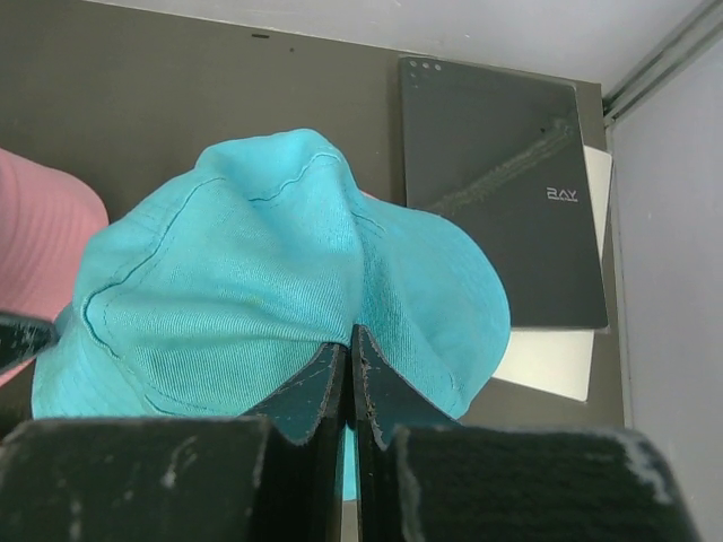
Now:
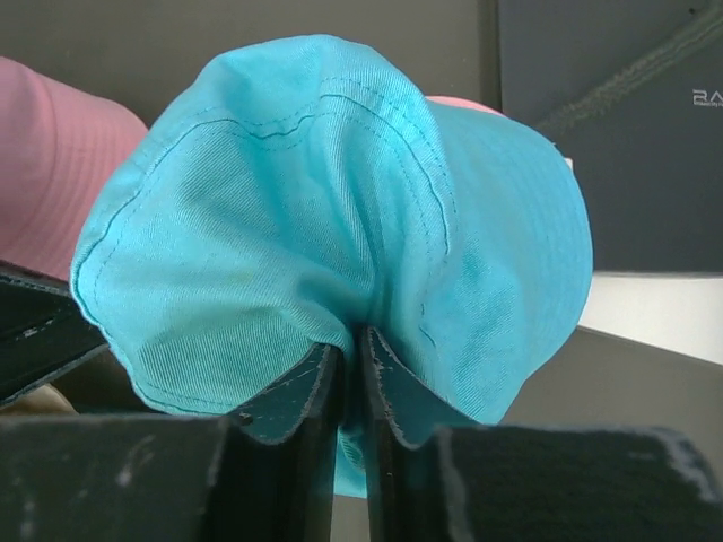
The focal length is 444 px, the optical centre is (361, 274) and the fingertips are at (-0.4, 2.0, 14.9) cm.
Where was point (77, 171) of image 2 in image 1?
[36, 238]
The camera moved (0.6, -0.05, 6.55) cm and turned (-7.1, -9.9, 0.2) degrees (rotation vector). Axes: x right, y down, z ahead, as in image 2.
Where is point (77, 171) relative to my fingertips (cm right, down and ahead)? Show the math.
In image 1: (36, 238)
Lens distortion: small
Without the rotation = (36, 238) rotated by (7.1, 9.9, -0.2) degrees = (137, 189)
Parallax in x = 137 − 77 = 60 px
Pixels from centre = 137 − 361 = -224 px
Depth = (focal length × move right − pixels from centre × move ahead) ÷ parallax = (444 × 0.6 − (-224) × 6.55) ÷ 60 = (266.4 − (-1467.2)) ÷ 60 = 1733.6 ÷ 60 = 28.9 cm
Right of the camera ≈ -18.7 cm
Down from the camera ≈ -6.9 cm
Offset = (right, down, depth) − fingertips = (-18.7, -6.9, 28.9) − (-0.4, 2.0, 14.9) = (-18.3, -8.9, 14.0) cm
Between the fingers? no
